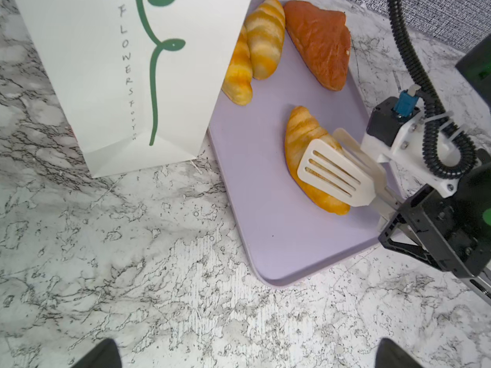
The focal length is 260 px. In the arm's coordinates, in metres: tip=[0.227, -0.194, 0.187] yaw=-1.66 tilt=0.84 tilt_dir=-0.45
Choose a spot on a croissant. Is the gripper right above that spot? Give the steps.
Croissant: pixel (299, 138)
Spot straight below the gripper: (172, 316)
Offset right in the picture ~ 0.133 m
Offset up in the picture ~ 0.192 m
Picture right, in the arm's axes = (cos(yaw), sin(yaw)) = (cos(-1.66), sin(-1.66)) = (-0.089, -0.996)
Picture up, in the arm's axes = (-sin(yaw), cos(yaw)) = (0.996, -0.089)
Move = offset right * picture right + offset up * picture up = 0.133 * (-0.089, -0.996) + 0.192 * (0.996, -0.089) = (0.179, -0.150) m
New position = tip + move = (0.227, -0.194) + (0.179, -0.150) = (0.406, -0.344) m
Distance to move = sqrt(0.179**2 + (-0.150)**2) = 0.234 m
Lined up (within 0.02 m)? 0.234 >= 0.02, so no
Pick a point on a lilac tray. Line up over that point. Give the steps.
Lilac tray: pixel (285, 248)
Spot straight below the gripper: (172, 316)
Offset right in the picture ~ 0.124 m
Offset up in the picture ~ 0.068 m
Picture right, in the arm's axes = (cos(yaw), sin(yaw)) = (cos(-1.66), sin(-1.66)) = (-0.089, -0.996)
Picture up, in the arm's axes = (-sin(yaw), cos(yaw)) = (0.996, -0.089)
Move = offset right * picture right + offset up * picture up = 0.124 * (-0.089, -0.996) + 0.068 * (0.996, -0.089) = (0.057, -0.130) m
New position = tip + move = (0.227, -0.194) + (0.057, -0.130) = (0.284, -0.324) m
Distance to move = sqrt(0.057**2 + (-0.130)**2) = 0.142 m
Already lined up (within 0.02 m)? 0.142 >= 0.02, so no
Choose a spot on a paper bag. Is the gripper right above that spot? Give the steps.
Paper bag: pixel (102, 65)
Spot straight below the gripper: (172, 316)
Offset right in the picture ~ -0.070 m
Offset up in the picture ~ 0.137 m
Picture right, in the arm's axes = (cos(yaw), sin(yaw)) = (cos(-1.66), sin(-1.66)) = (-0.089, -0.996)
Picture up, in the arm's axes = (-sin(yaw), cos(yaw)) = (0.996, -0.089)
Move = offset right * picture right + offset up * picture up = -0.070 * (-0.089, -0.996) + 0.137 * (0.996, -0.089) = (0.143, 0.058) m
New position = tip + move = (0.227, -0.194) + (0.143, 0.058) = (0.370, -0.136) m
Distance to move = sqrt(0.143**2 + 0.058**2) = 0.154 m
Lined up (within 0.02 m)? 0.154 >= 0.02, so no
